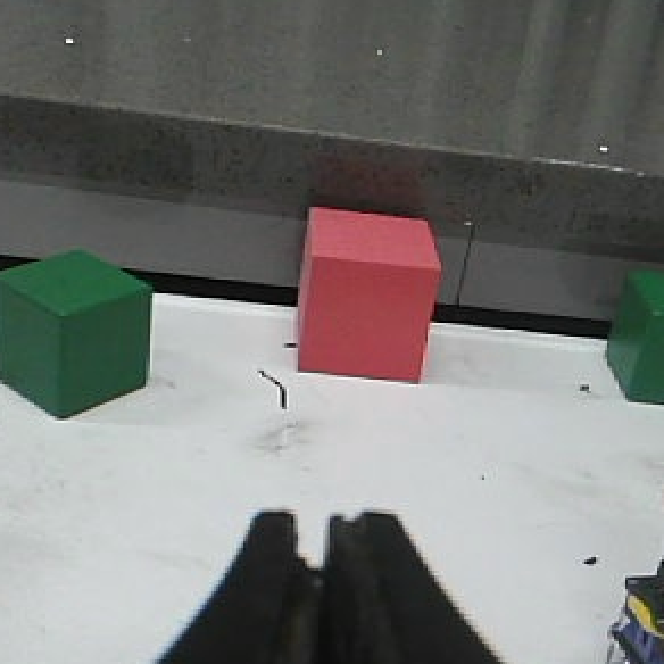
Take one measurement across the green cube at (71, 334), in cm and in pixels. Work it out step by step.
Physical span ≈ 7.3 cm
Edge pixels: (71, 251), (71, 415)
Span in pixels = 415 - 251 = 164 px
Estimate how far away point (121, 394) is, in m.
0.48
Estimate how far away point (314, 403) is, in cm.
50.0
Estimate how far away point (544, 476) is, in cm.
47.4
